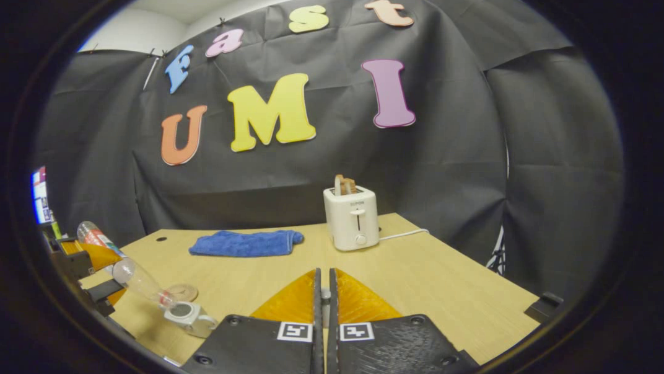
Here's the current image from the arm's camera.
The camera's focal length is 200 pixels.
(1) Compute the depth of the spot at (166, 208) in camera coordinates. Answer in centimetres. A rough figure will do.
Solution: 82 centimetres
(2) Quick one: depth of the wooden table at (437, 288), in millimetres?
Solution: 288 millimetres
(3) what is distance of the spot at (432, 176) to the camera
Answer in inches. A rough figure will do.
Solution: 27 inches
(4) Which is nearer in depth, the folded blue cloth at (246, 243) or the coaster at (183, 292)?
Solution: The coaster
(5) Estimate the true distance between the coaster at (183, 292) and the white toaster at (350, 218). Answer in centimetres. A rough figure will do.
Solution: 46 centimetres
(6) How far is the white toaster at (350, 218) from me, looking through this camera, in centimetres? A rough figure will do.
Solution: 50 centimetres
